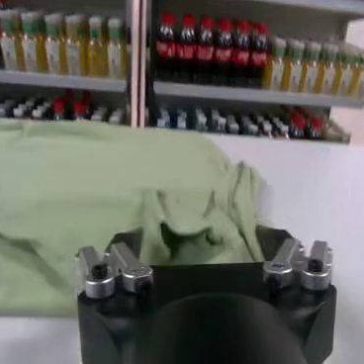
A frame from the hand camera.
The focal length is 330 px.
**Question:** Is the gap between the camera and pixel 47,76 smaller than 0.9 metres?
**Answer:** no

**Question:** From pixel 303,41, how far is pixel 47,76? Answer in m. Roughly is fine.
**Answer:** 1.0 metres

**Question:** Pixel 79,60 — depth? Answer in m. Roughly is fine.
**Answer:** 1.2 metres

